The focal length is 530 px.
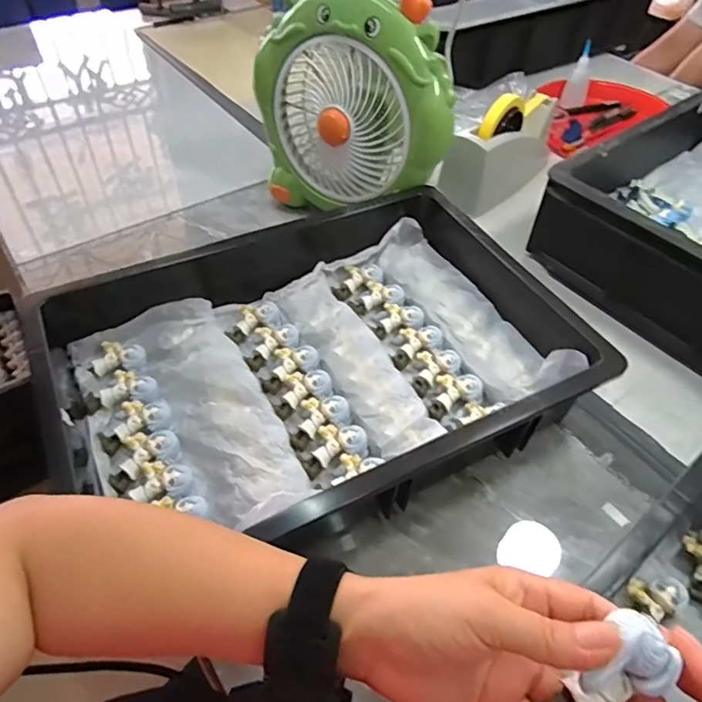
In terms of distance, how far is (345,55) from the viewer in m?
0.579

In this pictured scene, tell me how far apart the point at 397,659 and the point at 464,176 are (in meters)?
0.615

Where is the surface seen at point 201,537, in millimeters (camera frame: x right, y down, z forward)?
(-87, 109, 309)

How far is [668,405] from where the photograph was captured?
549 millimetres

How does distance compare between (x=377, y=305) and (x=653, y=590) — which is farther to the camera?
(x=377, y=305)

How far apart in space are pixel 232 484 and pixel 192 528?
0.394 feet

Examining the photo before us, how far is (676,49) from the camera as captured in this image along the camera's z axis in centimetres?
119.8

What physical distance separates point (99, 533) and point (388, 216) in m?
0.460

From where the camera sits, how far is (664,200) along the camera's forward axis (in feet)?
2.207

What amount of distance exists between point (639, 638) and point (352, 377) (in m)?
0.313

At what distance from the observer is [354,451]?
1.487ft

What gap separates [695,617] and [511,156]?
0.557 metres

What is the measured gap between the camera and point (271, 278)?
614mm

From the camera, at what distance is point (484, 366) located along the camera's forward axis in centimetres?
51.2

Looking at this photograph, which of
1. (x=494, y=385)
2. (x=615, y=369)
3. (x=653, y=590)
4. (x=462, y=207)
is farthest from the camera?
(x=462, y=207)

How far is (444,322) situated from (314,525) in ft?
0.909

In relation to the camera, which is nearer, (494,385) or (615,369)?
(615,369)

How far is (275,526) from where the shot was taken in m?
0.350

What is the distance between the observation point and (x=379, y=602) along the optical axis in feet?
0.816

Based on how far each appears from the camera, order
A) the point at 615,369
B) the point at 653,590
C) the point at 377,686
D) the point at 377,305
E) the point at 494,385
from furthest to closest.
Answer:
the point at 377,305 → the point at 494,385 → the point at 615,369 → the point at 653,590 → the point at 377,686

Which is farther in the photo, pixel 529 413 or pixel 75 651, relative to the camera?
pixel 529 413

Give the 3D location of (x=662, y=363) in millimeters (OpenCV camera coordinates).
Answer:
(362, 15, 615)

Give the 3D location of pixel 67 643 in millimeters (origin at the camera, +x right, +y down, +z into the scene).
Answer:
(-146, 151, 273)
